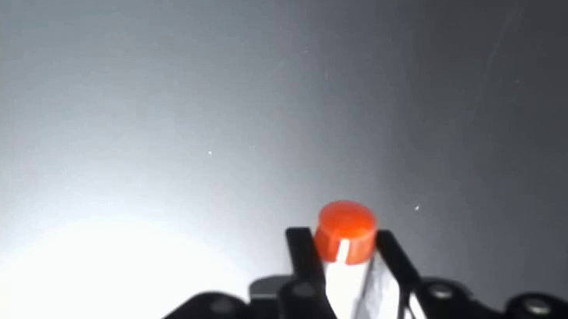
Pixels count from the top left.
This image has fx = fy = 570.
> How long would a straight line from the marker at pixel (346, 228) to the table at pixel (204, 107) be? Give it in inches.
It's about 6.0 in.
> How far back from the lens is the table at pixel (204, 107)? Give it in inches.
Roughly 11.4 in from the viewpoint.
> does the marker at pixel (346, 228) exceed 10 in in distance from the camera
Return a boolean.
False
> I need the actual distance from pixel (510, 120) to pixel (41, 190), not the on-screen one. Give it in inches.
Straight line: 9.7 in.
> In this picture, how far from the camera is pixel (379, 40)? Give it in inches.
Pixel (379, 40) sits about 11.2 in away.
> What depth would a depth sensor at the camera report for pixel (75, 220)? Give it in inches.
Somewhere near 12.0 in.
> i need the depth for pixel (246, 50)
Give it in inches.
I'd estimate 11.1 in.
